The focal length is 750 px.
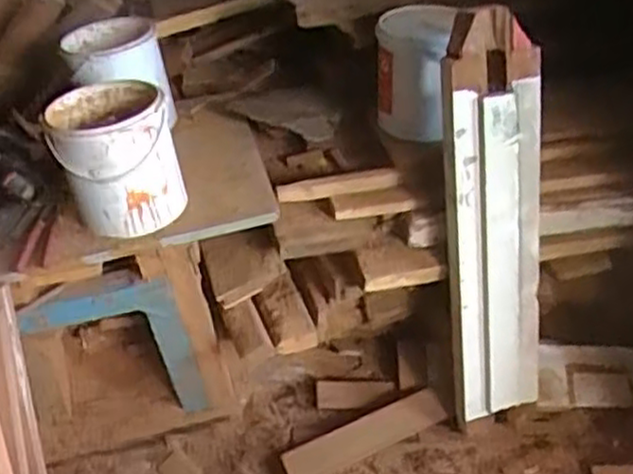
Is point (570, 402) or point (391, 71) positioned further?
point (570, 402)

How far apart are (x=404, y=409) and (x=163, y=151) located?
710 millimetres

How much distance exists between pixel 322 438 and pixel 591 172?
700 millimetres

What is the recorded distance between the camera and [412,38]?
1230 mm

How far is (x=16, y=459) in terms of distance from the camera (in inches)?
42.99

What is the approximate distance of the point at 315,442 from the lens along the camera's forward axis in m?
1.443

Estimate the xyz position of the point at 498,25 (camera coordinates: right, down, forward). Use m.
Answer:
(0.260, -0.304, 1.075)

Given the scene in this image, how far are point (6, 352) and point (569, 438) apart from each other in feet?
3.320

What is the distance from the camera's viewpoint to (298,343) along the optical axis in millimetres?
1370

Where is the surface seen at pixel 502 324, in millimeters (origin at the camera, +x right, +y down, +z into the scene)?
(330, 156, 1335)

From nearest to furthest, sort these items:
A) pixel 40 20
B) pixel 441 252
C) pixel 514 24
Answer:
pixel 514 24
pixel 441 252
pixel 40 20

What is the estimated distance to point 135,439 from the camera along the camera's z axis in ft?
4.809

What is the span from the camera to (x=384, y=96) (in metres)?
1.351

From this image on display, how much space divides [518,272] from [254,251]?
453 mm

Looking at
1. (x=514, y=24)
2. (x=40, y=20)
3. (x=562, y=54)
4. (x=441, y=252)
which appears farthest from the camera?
(x=40, y=20)

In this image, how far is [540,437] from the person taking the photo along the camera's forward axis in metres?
1.429

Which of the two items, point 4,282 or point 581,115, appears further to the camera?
point 581,115

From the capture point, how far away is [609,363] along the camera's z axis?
1517mm

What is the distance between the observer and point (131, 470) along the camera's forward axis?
1448 mm

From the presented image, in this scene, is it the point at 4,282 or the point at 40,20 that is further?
the point at 40,20

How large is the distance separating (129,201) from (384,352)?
2.170 ft

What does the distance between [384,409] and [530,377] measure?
28.4 cm

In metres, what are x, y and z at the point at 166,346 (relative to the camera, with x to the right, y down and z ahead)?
(-0.282, 0.206, 1.408)
